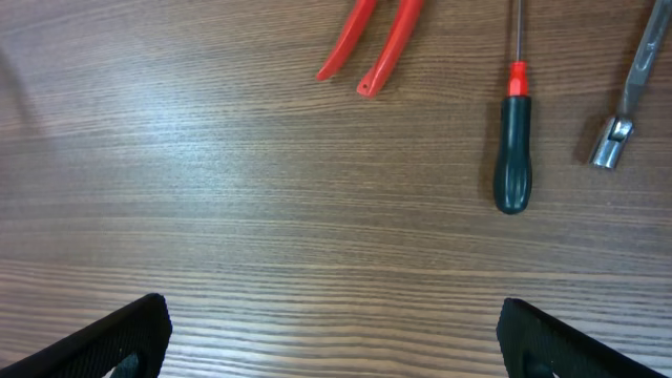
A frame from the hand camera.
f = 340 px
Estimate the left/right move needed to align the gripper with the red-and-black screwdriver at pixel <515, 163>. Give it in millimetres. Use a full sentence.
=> Compared with the fingertips, the red-and-black screwdriver at pixel <515, 163> sits off to the side by 116 mm to the right.
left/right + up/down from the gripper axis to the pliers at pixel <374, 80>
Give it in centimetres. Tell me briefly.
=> Shift 2.8 cm to the right and 4.1 cm up.
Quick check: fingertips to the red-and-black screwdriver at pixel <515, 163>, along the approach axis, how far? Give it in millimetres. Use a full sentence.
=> Moving straight along its axis, the tool tip reaches the level of the red-and-black screwdriver at pixel <515, 163> after 133 mm.
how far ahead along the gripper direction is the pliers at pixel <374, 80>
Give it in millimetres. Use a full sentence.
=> Projected onto the approach axis, the distance from the fingertips to the pliers at pixel <374, 80> comes to 174 mm.
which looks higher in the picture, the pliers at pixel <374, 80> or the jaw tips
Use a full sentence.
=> The pliers at pixel <374, 80> is higher in the picture.
